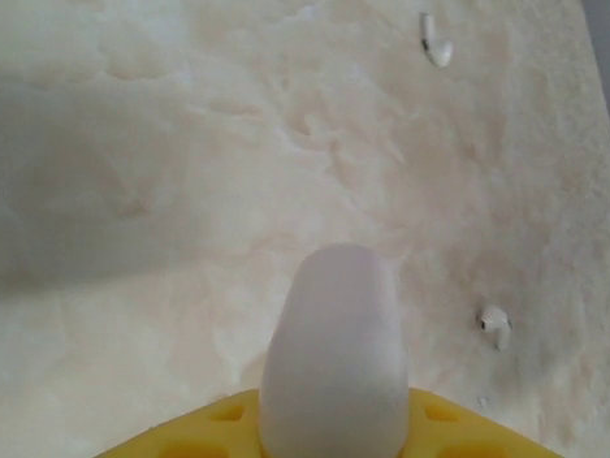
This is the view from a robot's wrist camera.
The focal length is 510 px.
What is the distance between the camera and the earbud at pixel 441,53? Reply in plain English. Answer: 12.1 inches.
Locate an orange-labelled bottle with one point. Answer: I don't see the orange-labelled bottle anywhere in the frame.
Is the spot at 102,435 or the spot at 159,86 the nearer one? Reply in plain English. Answer: The spot at 102,435, by the look of it.
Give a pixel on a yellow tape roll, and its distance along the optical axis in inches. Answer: I can't find the yellow tape roll in this picture.
Depth check: which is nearer the camera, the spot at 221,122 or the spot at 12,208? Reply in plain English. Answer: The closer one is the spot at 12,208.
